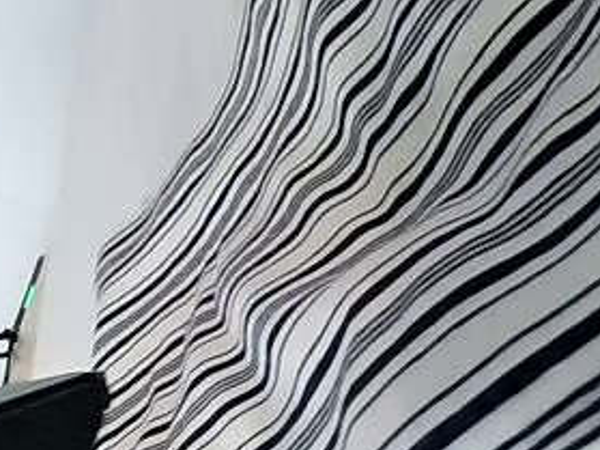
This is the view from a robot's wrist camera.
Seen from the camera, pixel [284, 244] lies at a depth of 20.4 cm.
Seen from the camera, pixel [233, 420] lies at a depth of 18.9 cm.
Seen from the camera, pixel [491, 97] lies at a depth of 14.6 cm.
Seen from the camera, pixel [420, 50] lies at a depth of 17.5 cm.
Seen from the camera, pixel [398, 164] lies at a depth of 16.7 cm.
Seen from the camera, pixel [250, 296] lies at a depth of 21.0 cm.
